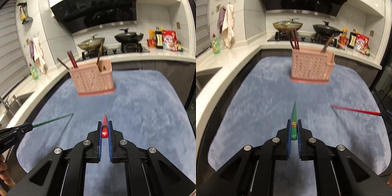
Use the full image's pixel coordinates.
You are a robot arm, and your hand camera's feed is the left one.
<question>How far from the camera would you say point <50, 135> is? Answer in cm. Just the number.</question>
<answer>31.2</answer>
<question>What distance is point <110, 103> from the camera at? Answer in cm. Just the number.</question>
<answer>37.1</answer>
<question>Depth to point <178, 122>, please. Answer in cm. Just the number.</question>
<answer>21.3</answer>
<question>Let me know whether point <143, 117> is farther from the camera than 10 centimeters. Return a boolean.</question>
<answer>true</answer>
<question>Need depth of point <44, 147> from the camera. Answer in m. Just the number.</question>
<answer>0.271</answer>
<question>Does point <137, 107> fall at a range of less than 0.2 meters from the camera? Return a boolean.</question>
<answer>false</answer>
